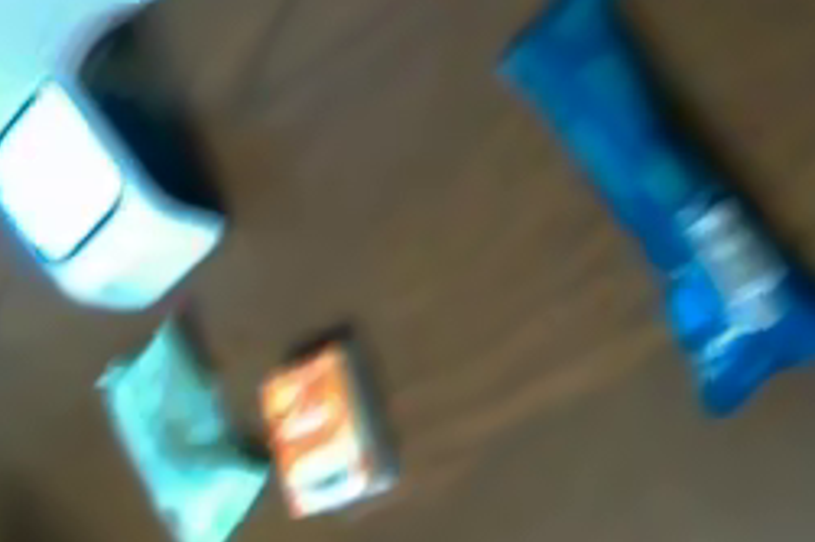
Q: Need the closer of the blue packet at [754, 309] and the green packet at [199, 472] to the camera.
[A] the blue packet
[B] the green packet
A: A
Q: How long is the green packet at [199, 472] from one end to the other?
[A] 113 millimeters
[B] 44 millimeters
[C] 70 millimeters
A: A
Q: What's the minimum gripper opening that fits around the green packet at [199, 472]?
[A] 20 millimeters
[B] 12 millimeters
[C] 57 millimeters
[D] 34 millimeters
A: C
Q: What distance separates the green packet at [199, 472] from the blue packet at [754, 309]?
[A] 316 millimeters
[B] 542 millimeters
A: A
